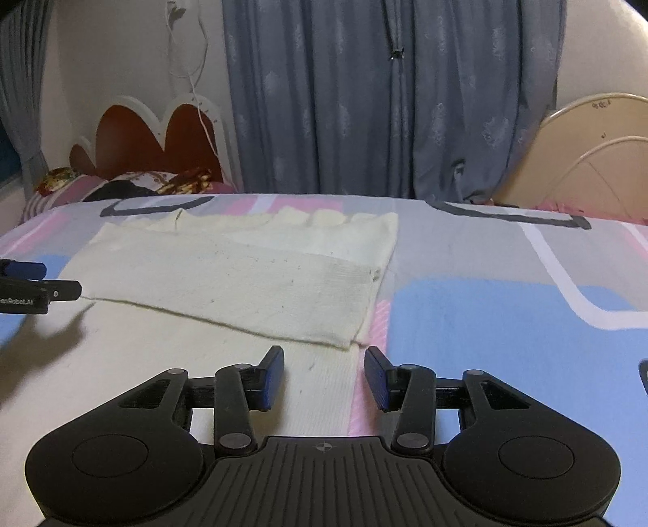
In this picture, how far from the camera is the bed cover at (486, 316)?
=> 190 millimeters
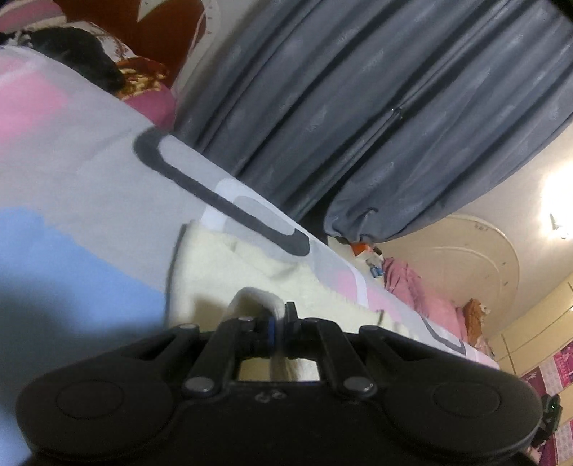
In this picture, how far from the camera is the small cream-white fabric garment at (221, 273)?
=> 212 millimeters
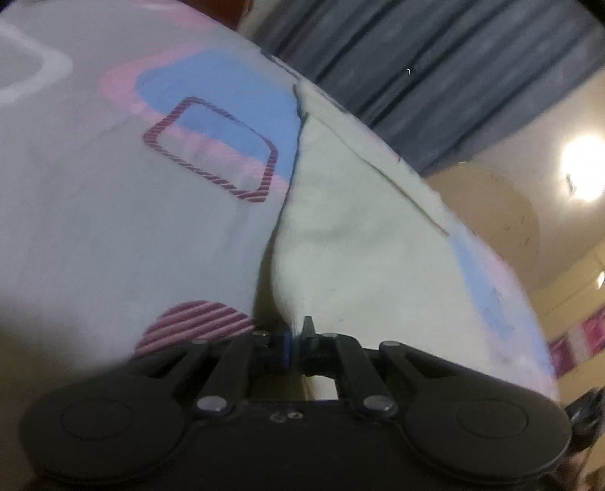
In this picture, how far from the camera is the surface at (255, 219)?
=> 164 millimeters
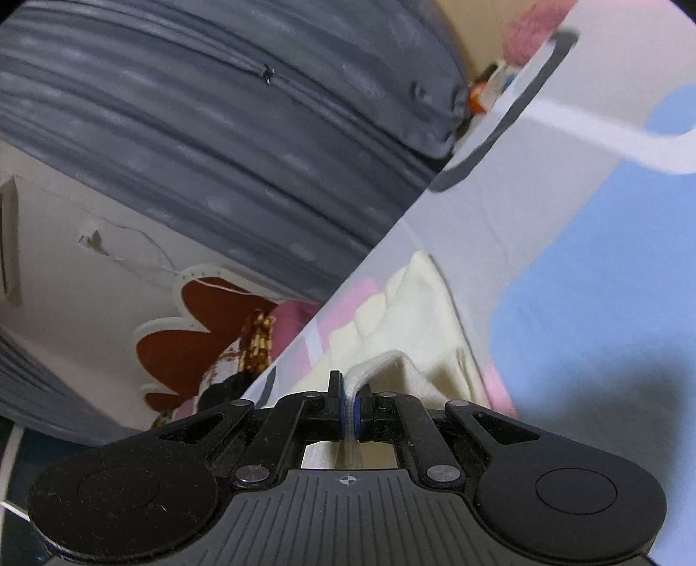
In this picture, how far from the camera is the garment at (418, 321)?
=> 258 millimeters
